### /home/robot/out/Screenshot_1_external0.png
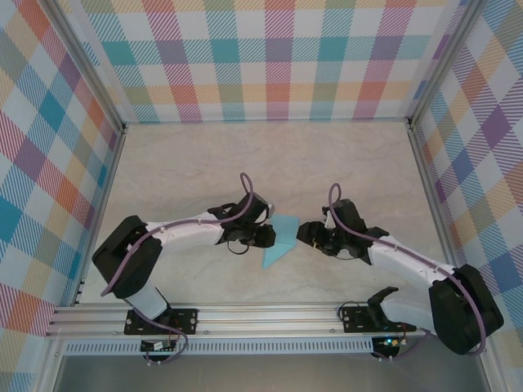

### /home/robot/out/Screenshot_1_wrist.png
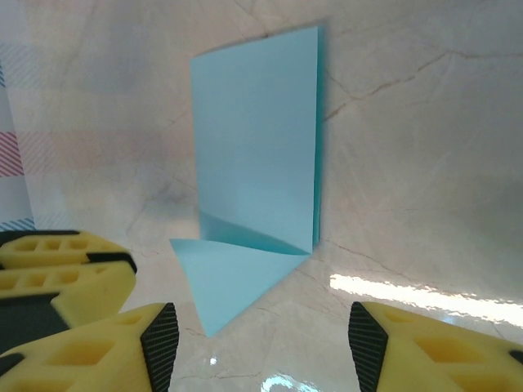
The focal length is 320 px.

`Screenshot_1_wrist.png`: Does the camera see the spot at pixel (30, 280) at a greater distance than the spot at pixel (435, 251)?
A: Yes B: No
A: Yes
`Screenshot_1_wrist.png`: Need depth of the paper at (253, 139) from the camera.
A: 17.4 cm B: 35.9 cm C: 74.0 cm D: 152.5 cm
A: 17.4 cm
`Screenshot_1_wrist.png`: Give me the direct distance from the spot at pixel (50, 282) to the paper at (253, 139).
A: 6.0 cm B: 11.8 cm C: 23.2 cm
B: 11.8 cm
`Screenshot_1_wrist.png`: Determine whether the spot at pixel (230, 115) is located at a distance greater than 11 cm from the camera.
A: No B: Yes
B: Yes
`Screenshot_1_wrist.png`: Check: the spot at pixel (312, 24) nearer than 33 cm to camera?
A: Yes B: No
A: Yes
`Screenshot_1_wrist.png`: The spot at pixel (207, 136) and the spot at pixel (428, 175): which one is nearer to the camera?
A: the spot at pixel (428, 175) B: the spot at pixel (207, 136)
A: the spot at pixel (428, 175)
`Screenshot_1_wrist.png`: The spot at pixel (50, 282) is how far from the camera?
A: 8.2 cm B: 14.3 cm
B: 14.3 cm
